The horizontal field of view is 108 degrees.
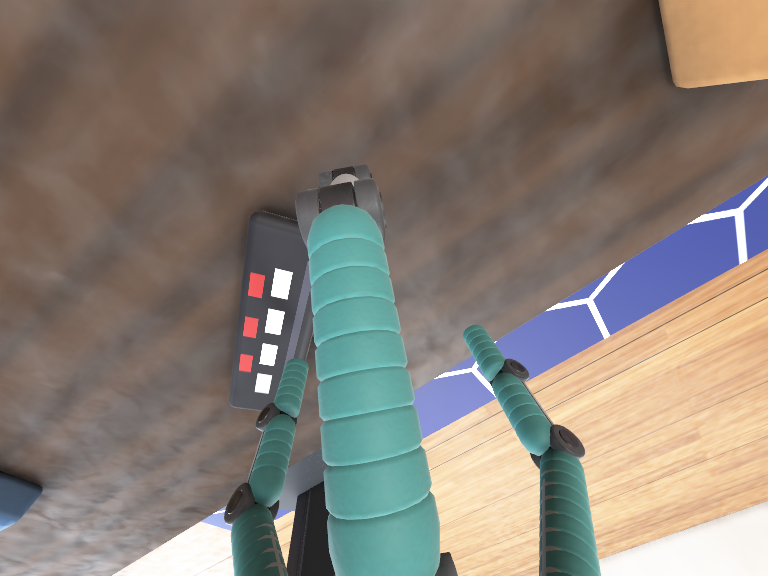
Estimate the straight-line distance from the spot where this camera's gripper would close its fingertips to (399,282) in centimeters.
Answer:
4.1

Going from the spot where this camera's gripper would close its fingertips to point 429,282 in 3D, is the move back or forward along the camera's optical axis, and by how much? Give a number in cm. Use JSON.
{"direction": "forward", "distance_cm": 3.6}

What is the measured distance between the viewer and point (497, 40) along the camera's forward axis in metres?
0.144

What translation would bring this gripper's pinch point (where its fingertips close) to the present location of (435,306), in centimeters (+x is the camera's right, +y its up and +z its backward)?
(4.6, -0.3, -4.8)

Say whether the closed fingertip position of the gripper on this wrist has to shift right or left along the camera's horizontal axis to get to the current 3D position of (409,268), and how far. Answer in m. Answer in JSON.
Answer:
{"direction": "right", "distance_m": 0.023}

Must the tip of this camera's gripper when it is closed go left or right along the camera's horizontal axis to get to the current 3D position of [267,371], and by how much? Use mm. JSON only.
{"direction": "left", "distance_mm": 89}

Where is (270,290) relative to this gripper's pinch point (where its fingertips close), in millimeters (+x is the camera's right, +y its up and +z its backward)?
(-72, 10, -12)

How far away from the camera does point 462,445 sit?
113.6 cm

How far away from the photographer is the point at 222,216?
0.571ft

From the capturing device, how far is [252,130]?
0.153 metres

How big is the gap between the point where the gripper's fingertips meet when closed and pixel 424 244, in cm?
5.8

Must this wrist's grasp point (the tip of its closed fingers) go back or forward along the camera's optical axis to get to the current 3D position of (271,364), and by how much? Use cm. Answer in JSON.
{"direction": "forward", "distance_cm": 4.4}

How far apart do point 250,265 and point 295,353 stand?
0.078 m

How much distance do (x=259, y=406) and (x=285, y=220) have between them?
0.554 ft

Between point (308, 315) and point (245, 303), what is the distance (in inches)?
1.68

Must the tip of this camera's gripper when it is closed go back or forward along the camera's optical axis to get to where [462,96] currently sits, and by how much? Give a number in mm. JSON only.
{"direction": "back", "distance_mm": 21}

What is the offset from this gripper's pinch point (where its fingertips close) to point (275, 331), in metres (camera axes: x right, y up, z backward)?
(-0.075, -0.020, -0.029)

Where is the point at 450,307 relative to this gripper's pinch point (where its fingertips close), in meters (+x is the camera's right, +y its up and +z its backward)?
(0.059, -0.004, -0.050)

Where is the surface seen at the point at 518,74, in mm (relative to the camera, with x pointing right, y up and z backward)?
(73, 116, -152)

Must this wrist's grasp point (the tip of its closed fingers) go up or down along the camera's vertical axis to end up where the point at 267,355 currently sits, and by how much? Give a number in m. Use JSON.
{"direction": "down", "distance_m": 0.041}
